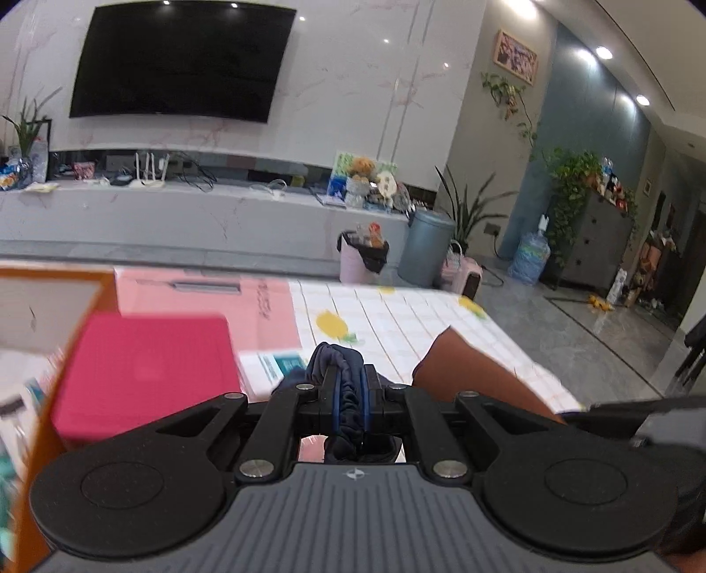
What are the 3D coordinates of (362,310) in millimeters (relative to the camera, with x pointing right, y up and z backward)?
(14, -22, -535)

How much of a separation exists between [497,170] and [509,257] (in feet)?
2.51

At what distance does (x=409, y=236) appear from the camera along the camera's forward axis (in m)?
1.77

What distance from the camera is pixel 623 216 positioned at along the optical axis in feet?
7.76

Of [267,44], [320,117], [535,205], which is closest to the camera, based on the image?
[267,44]

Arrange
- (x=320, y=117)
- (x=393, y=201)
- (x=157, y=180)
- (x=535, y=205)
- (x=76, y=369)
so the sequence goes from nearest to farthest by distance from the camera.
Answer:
1. (x=76, y=369)
2. (x=157, y=180)
3. (x=320, y=117)
4. (x=393, y=201)
5. (x=535, y=205)

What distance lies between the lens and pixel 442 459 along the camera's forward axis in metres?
0.06

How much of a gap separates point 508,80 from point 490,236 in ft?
4.01

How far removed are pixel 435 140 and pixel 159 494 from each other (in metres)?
2.17

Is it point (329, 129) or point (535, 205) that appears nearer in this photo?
point (329, 129)

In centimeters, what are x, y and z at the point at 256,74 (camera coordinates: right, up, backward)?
(-48.0, 110.8, -132.0)

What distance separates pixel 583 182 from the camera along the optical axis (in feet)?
6.89

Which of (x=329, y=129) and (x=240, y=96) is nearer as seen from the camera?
(x=240, y=96)

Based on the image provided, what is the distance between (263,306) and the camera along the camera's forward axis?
474 millimetres

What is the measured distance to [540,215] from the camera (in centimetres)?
239.7

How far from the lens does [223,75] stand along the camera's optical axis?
1.27 m

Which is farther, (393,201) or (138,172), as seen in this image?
(393,201)

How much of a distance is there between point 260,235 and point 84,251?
949mm

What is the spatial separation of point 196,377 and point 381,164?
6.170 feet

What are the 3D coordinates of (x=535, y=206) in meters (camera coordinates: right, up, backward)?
(1.493, 0.739, -2.344)

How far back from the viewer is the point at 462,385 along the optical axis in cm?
18.1

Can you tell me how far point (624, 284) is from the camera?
2.82 m

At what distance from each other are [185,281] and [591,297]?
3.24 metres
